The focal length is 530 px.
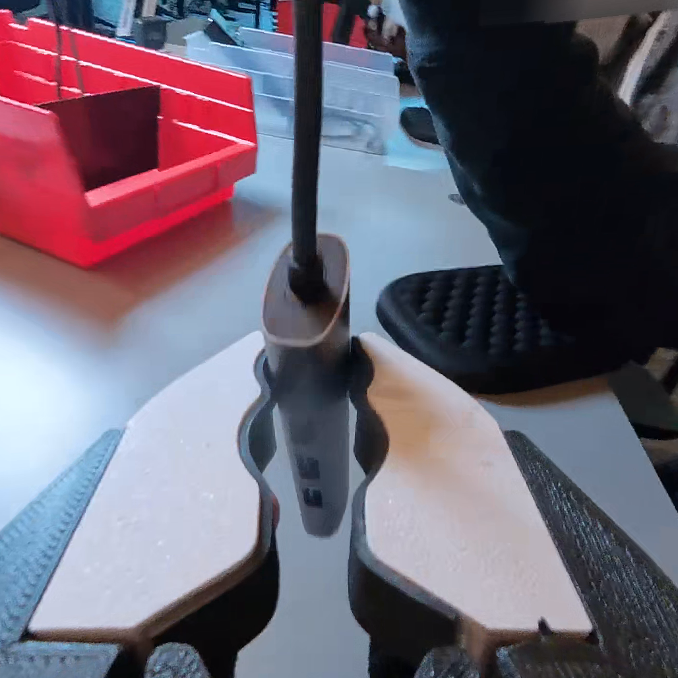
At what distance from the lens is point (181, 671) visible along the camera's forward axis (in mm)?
55

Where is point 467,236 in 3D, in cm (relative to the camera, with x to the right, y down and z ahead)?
(12.4, -9.8, 53.8)

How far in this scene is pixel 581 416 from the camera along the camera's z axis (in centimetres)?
33.0

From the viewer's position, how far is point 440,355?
0.333 metres

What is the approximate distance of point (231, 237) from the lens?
0.447m

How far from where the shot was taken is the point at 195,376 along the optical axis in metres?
0.107

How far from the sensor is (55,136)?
0.303 m

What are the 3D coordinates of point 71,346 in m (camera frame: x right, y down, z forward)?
(-0.155, 0.006, 0.299)

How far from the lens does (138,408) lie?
0.270 meters

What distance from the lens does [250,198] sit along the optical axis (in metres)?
0.525

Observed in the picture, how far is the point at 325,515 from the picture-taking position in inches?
6.09
